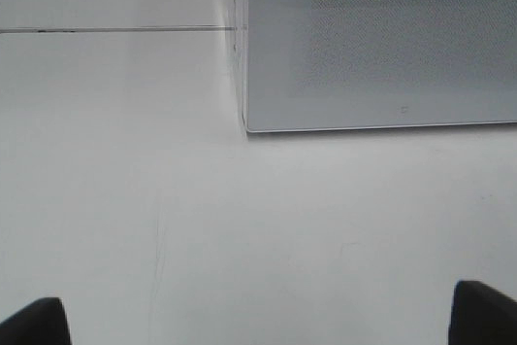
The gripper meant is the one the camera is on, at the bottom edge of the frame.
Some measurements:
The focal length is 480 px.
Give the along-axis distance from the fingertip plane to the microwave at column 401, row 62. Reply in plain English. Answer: The axial distance from the jaws to the microwave at column 401, row 62 is 41.9 cm.
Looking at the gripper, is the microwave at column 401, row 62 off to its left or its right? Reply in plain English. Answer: To reach the microwave at column 401, row 62, the hand has to go right.
